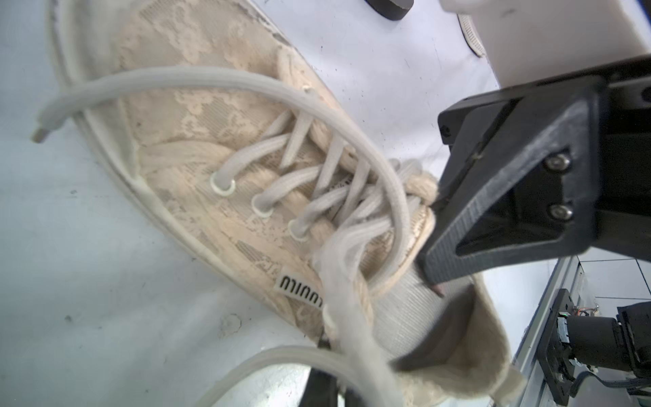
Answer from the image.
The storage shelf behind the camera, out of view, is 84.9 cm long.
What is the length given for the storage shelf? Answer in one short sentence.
The storage shelf is 84.9 cm long.

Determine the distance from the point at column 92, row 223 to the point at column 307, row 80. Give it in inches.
4.2 inches

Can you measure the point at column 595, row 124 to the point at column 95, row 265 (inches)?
7.8 inches

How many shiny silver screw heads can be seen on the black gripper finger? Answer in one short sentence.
There are two shiny silver screw heads on the black gripper finger.

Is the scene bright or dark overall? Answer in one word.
Bright

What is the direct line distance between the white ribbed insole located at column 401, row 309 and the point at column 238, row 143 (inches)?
3.4 inches

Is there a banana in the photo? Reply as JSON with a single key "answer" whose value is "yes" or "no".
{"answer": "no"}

